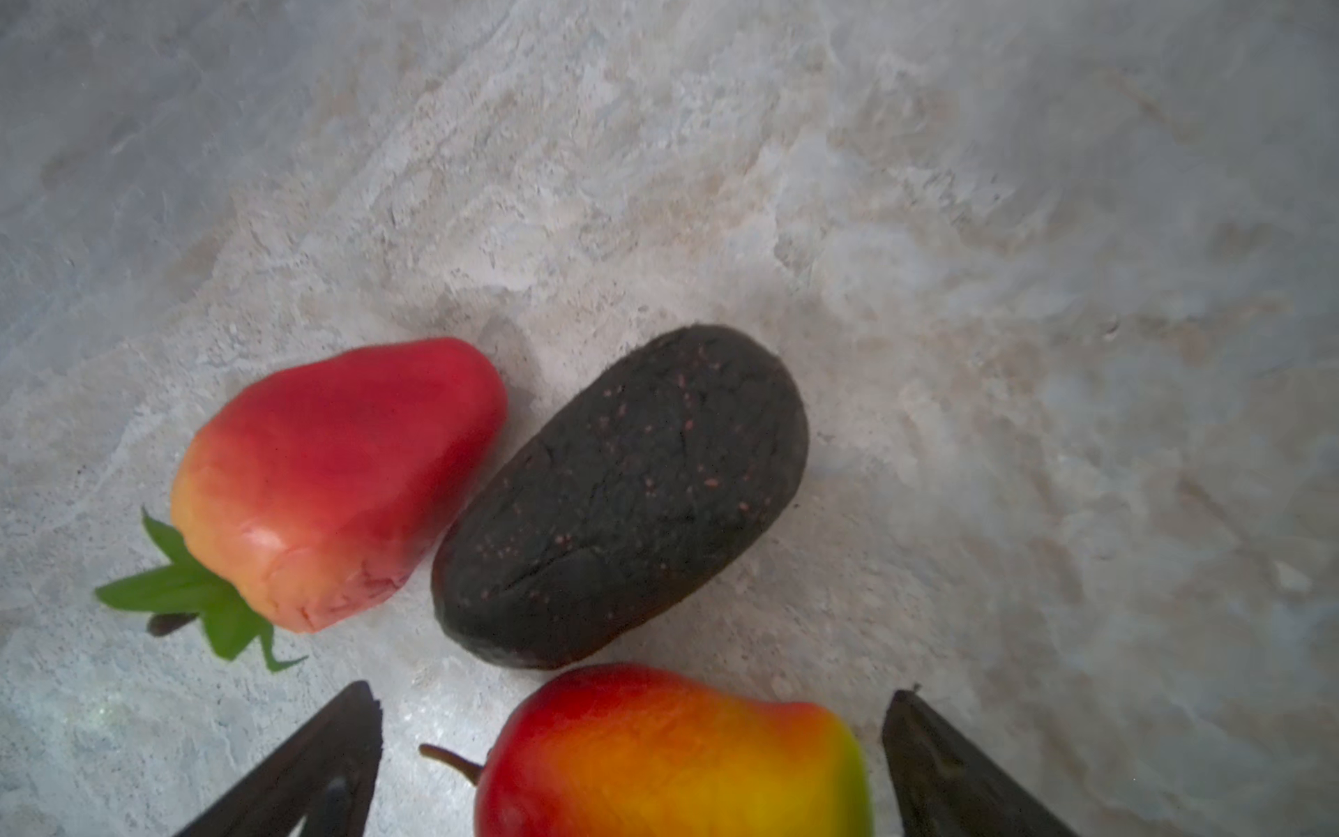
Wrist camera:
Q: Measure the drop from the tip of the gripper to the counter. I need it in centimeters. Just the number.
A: 3.2
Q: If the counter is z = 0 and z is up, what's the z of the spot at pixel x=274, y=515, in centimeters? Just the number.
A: 4.4
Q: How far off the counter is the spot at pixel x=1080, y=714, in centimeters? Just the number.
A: 0.0
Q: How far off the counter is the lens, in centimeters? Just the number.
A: 13.2
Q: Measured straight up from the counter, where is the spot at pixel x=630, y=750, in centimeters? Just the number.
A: 3.9
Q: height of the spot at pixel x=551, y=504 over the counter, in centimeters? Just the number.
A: 4.1
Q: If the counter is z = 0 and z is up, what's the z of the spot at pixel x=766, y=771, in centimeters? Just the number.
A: 3.8
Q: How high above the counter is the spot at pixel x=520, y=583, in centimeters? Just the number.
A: 3.9
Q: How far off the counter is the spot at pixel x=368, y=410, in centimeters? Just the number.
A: 3.2
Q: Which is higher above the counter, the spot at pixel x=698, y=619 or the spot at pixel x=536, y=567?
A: spot at pixel x=536, y=567
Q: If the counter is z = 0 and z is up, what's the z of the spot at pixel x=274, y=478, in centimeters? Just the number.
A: 4.4
